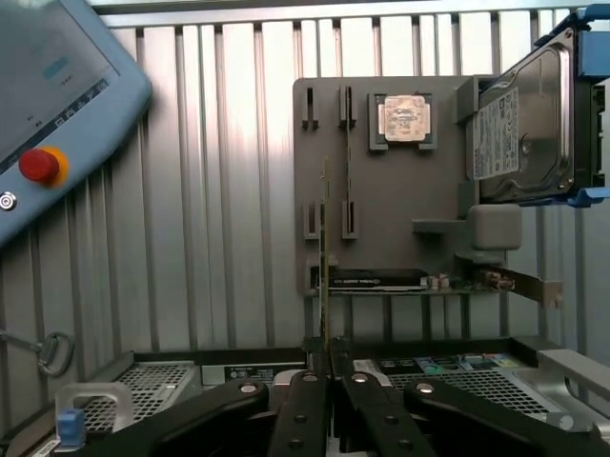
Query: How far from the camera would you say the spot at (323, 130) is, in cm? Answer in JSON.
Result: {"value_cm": 36.9}
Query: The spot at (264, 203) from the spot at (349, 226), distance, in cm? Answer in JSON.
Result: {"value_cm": 9.0}
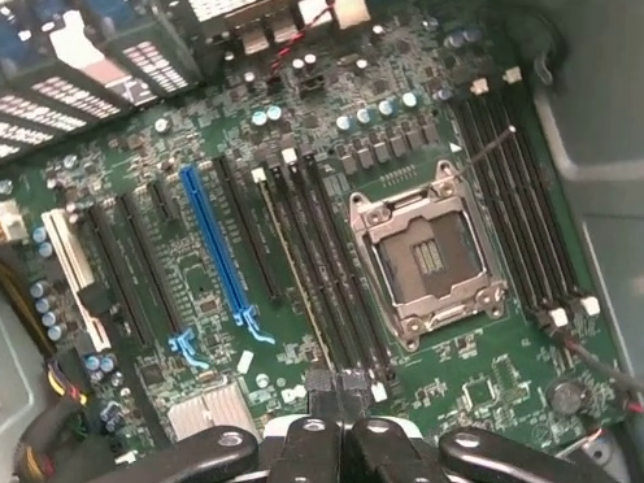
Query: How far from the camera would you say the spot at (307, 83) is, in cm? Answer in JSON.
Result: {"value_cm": 29.6}
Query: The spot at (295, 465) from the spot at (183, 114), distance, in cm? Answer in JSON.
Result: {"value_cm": 25.2}
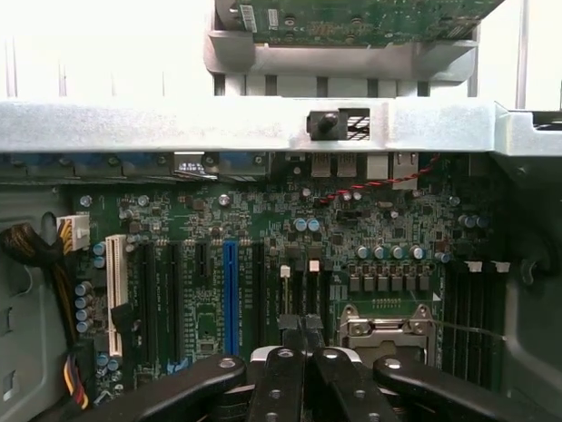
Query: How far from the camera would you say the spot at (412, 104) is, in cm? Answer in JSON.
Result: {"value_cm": 11.3}
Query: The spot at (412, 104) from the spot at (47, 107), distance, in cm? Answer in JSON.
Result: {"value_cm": 11.3}
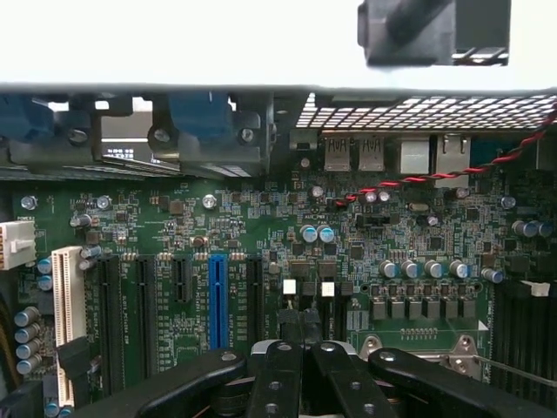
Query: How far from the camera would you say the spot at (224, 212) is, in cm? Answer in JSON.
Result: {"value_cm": 19.4}
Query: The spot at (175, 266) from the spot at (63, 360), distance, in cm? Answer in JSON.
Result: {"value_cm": 7.2}
